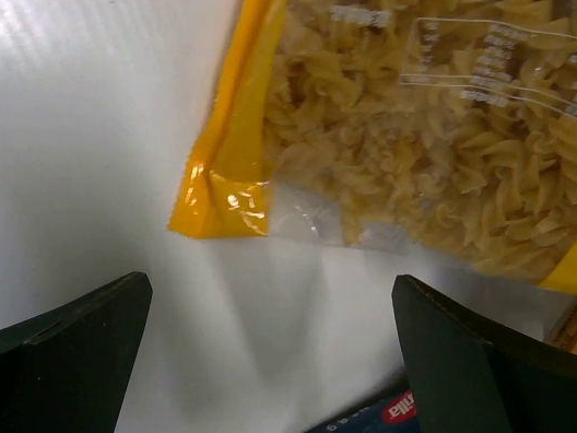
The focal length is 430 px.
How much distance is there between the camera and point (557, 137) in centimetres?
12.4

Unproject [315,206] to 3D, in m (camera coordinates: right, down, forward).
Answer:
(0.011, -0.004, 0.170)

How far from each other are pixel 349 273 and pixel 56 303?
0.422ft

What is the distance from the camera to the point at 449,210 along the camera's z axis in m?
0.156

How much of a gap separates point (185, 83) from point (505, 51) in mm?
99

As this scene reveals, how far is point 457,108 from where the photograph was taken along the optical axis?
0.132 metres

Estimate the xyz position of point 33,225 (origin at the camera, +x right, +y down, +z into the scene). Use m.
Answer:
(-0.080, 0.003, 0.132)

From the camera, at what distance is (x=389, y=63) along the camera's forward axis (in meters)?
0.127

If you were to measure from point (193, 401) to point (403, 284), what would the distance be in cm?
10.5

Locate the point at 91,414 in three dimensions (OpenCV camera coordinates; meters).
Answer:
(-0.050, 0.050, 0.105)

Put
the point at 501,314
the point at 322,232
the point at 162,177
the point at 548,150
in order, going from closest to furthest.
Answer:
1. the point at 548,150
2. the point at 162,177
3. the point at 322,232
4. the point at 501,314

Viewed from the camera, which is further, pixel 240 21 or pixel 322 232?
pixel 322 232

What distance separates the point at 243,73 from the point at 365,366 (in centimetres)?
17.0

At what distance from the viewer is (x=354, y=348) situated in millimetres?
227

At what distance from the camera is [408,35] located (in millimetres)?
121

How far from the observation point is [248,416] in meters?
0.198

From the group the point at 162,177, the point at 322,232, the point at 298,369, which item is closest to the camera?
the point at 162,177

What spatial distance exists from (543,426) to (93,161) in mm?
135

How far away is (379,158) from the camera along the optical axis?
5.88 inches

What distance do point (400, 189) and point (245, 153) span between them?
0.189 feet

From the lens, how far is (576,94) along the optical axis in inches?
4.59

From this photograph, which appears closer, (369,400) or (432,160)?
(432,160)

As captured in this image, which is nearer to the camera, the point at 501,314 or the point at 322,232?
the point at 322,232
